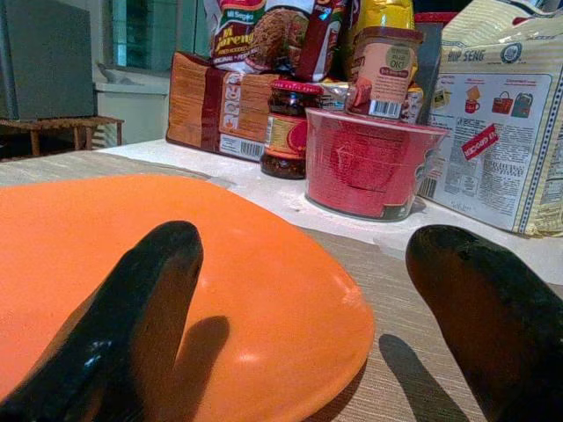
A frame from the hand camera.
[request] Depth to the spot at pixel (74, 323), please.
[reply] 6.0 centimetres, roughly.
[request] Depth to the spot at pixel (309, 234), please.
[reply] 25.3 centimetres, roughly.
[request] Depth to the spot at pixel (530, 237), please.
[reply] 32.9 centimetres, roughly.
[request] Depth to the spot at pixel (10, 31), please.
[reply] 116.8 centimetres, roughly.
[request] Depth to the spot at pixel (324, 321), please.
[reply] 13.2 centimetres, roughly.
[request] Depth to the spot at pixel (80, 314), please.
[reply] 6.2 centimetres, roughly.
